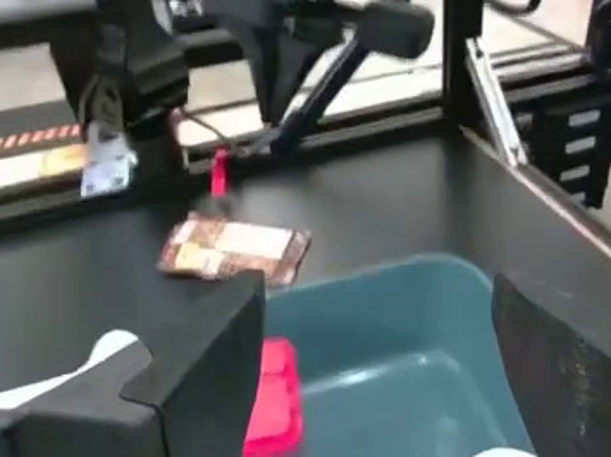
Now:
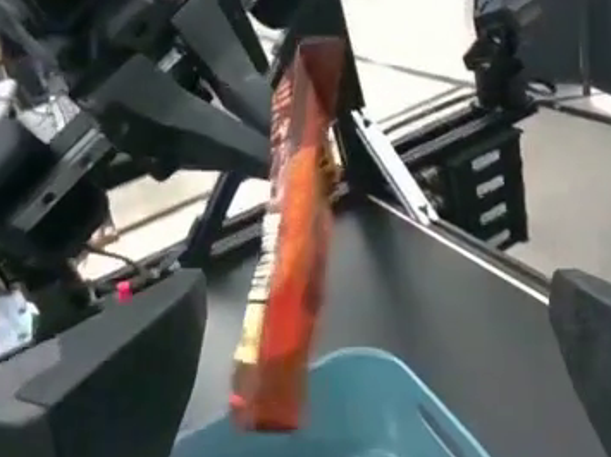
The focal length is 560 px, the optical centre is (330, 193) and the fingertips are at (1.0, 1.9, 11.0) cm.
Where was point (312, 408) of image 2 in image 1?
[391, 297]
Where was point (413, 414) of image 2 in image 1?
[483, 323]
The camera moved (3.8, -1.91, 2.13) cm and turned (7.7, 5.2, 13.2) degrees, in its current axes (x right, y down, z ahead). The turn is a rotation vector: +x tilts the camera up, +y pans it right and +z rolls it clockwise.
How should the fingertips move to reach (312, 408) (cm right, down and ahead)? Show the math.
Same point in image 1: (391, 297)
Lens distortion: small
Without the rotation = (391, 297) rotated by (-7.7, -5.2, -13.2) degrees = (373, 364)
Shift in x = 373 − 312 = 61 px
Pixels from centre = 373 − 330 = 43 px
Depth = (focal length × move right − pixels from centre × move ahead) / shift = (560 × 3.8 − 43 × 2.13) / 61 = (2128 − 91.59) / 61 = 2036.41 / 61 = 33.4 cm
Right of the camera = (x − centre x) × depth / focal length = (312 − 330) × 33.4 / 560 = -1.1 cm
Down from the camera = (y − centre y) × depth / focal length = (408 − 193) × 33.4 / 560 = 12.8 cm
From the fingertips = (right, down, depth) − fingertips = (-1.1, 12.8, 33.4) − (1.0, 1.9, 11.0) = (-2.1, 10.9, 22.4) cm
Between the fingers? no
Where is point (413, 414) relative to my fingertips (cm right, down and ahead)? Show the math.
Same point in image 1: (483, 323)
Lens distortion: small
Without the rotation = (483, 323) rotated by (-7.7, -5.2, -13.2) degrees = (469, 367)
Shift in x = 469 − 413 = 56 px
Pixels from centre = 469 − 330 = 139 px
Depth = (focal length × move right − pixels from centre × move ahead) / shift = (560 × 3.8 − 139 × 2.13) / 56 = (2128 − 296.07) / 56 = 1831.93 / 56 = 32.7 cm
Right of the camera = (x − centre x) × depth / focal length = (413 − 330) × 32.7 / 560 = 4.8 cm
Down from the camera = (y − centre y) × depth / focal length = (414 − 193) × 32.7 / 560 = 12.9 cm
From the fingertips = (right, down, depth) − fingertips = (4.8, 12.9, 32.7) − (1.0, 1.9, 11.0) = (3.8, 11.0, 21.7) cm
Between the fingers? no
